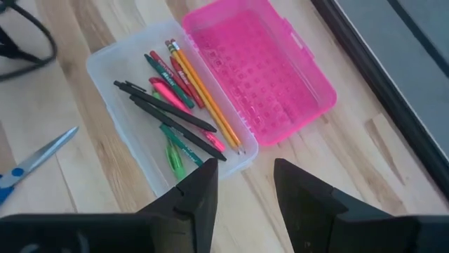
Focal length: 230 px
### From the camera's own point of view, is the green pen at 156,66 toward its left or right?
Left

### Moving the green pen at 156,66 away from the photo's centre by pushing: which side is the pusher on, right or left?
Right

